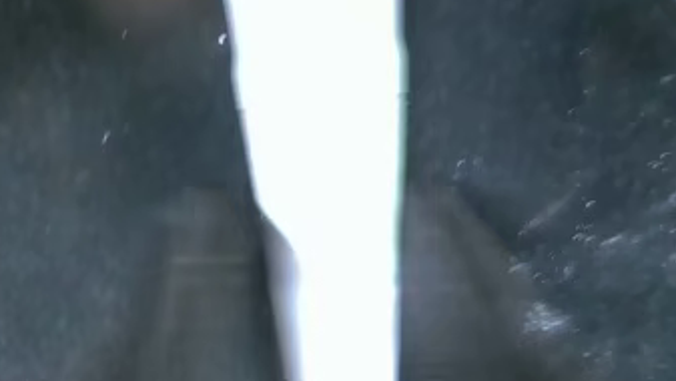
The distance from the camera to point (434,247) is 13.2 cm.
The marker near (319,227) has a depth from the camera of 12.5 cm.
From the look of it, point (624,229) is 13.2 cm from the camera.
Point (287,249) lies at roughly 12.8 cm from the camera.
Along the camera's viewing axis, point (512,73) is 12.1 cm out.
